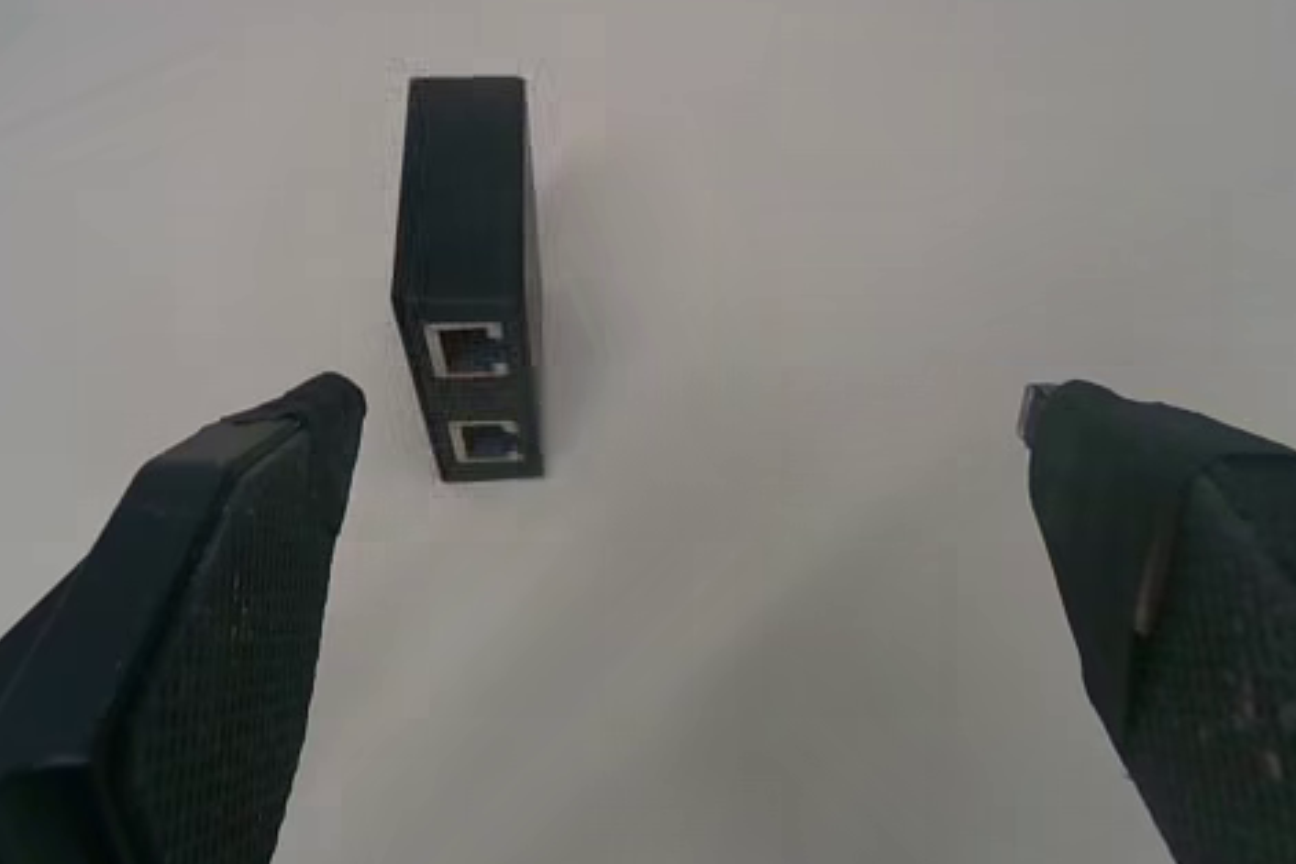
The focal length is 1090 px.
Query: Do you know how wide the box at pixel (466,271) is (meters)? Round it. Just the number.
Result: 0.02
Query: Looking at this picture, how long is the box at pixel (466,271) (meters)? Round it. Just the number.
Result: 0.07
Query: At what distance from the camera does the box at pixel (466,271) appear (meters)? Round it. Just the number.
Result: 0.16
